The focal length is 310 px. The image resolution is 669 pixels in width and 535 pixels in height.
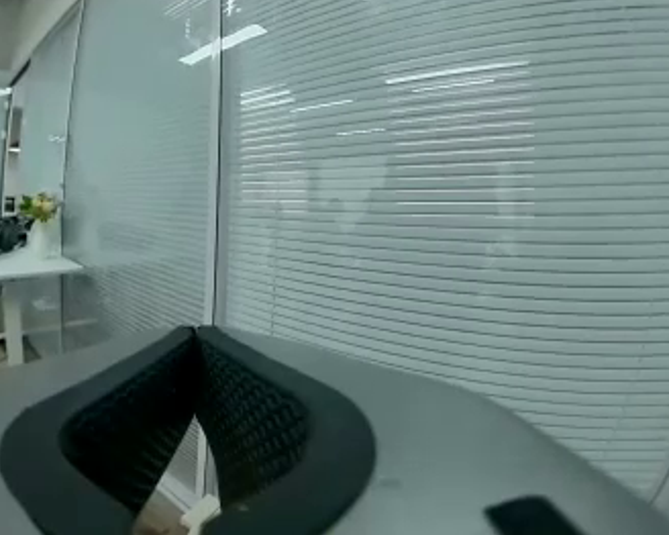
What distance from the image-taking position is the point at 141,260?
783 mm

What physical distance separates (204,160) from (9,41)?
2492 mm

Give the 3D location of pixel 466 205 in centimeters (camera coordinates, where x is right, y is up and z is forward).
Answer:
(20.6, 8.5, 49.7)

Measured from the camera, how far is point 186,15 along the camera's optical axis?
1.947ft

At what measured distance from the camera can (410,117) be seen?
1.623ft

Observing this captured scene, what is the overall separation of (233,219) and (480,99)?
1.712 ft

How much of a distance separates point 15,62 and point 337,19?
2.52 meters

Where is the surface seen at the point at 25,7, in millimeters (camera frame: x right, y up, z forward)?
(-2176, 1847, 931)

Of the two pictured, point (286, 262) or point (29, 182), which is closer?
point (286, 262)

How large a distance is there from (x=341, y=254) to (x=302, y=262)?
0.08 meters

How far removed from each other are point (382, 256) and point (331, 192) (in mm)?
141

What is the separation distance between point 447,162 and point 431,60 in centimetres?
17.0

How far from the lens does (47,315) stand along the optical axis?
1.12 metres

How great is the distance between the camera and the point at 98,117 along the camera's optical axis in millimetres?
795

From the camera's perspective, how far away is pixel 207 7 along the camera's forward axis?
0.57 metres

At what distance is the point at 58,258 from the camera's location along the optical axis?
35.57 inches

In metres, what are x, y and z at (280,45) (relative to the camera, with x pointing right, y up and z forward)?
(-0.082, 0.454, 0.536)

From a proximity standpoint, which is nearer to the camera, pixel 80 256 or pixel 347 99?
pixel 347 99

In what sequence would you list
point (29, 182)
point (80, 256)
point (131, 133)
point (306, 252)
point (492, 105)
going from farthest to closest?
point (29, 182), point (80, 256), point (131, 133), point (306, 252), point (492, 105)

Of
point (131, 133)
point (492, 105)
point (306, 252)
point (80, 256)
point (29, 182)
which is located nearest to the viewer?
point (492, 105)

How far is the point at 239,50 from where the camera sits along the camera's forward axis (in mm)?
568

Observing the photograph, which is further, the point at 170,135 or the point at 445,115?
the point at 170,135

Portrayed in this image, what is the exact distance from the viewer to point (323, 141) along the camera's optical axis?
0.55 meters
